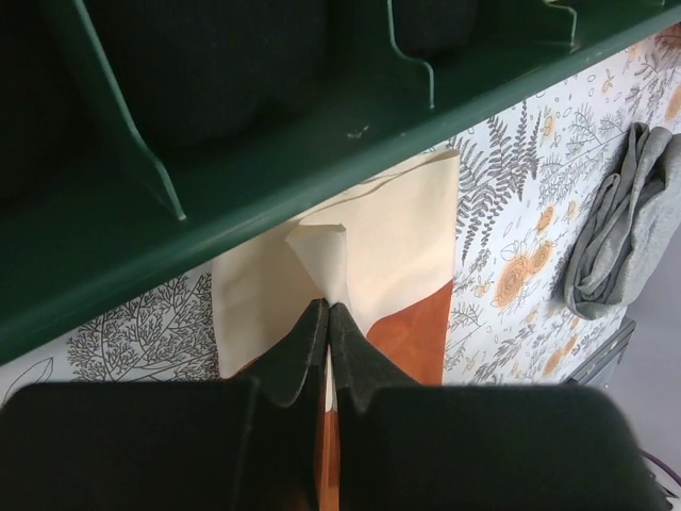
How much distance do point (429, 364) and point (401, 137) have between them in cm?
21.8

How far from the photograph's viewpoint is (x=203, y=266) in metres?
0.161

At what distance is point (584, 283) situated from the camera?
14.93 inches

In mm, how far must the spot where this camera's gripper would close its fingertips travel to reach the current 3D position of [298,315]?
42

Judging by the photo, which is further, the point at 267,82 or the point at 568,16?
the point at 568,16

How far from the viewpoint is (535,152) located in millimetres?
282

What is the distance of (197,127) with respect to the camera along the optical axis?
0.078 m

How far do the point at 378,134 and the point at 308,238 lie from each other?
69 mm

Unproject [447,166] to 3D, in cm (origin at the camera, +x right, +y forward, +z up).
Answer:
(6.0, 21.8, 4.9)

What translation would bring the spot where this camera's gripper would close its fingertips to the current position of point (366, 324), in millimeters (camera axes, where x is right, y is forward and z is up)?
(19, 71, -16)

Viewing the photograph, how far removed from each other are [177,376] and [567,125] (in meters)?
0.301

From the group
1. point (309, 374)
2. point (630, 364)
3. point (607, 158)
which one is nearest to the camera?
point (309, 374)

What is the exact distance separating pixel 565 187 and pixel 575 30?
241mm

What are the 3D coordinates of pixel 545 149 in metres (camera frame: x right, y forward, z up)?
(0.149, 0.290, 0.077)

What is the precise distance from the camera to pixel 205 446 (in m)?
0.030

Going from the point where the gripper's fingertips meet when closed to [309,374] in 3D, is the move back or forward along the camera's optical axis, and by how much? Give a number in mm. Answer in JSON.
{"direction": "back", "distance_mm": 67}

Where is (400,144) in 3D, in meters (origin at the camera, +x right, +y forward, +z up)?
(0.014, 0.083, 0.023)

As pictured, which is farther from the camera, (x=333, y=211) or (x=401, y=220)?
(x=401, y=220)

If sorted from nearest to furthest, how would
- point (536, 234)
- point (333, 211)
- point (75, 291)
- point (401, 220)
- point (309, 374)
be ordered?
point (75, 291)
point (309, 374)
point (333, 211)
point (401, 220)
point (536, 234)

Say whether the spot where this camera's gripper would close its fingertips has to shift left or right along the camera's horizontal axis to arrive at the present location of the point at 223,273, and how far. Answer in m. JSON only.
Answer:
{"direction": "left", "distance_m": 0.041}

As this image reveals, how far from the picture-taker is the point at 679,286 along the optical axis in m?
0.605

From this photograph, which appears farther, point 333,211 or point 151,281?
point 333,211

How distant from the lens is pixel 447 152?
0.222m

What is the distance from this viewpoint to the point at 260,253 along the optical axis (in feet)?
0.554

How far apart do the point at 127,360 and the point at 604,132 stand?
38.1 cm

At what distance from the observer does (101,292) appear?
0.058 meters

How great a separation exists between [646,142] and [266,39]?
15.82 inches
